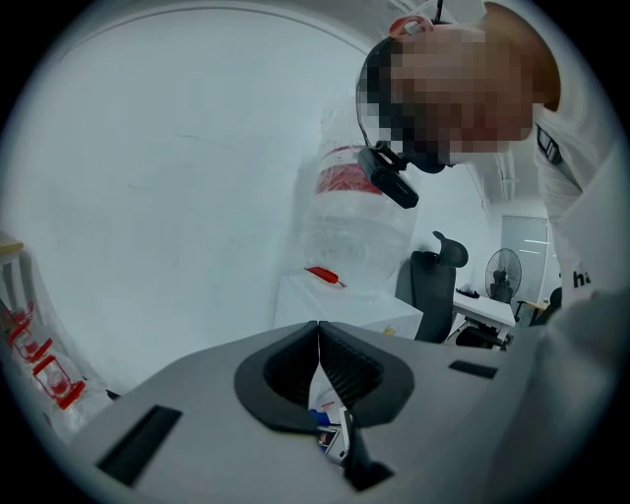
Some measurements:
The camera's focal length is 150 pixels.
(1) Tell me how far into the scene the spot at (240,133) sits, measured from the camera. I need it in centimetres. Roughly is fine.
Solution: roughly 31 cm
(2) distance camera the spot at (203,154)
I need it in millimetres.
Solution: roughly 278 mm
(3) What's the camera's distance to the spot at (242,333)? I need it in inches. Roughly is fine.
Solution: roughly 15 in
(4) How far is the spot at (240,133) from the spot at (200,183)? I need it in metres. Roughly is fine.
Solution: roughly 0.17 m
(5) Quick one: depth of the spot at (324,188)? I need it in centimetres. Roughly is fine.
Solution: roughly 27 cm
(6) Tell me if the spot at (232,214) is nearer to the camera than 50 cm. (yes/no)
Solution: yes
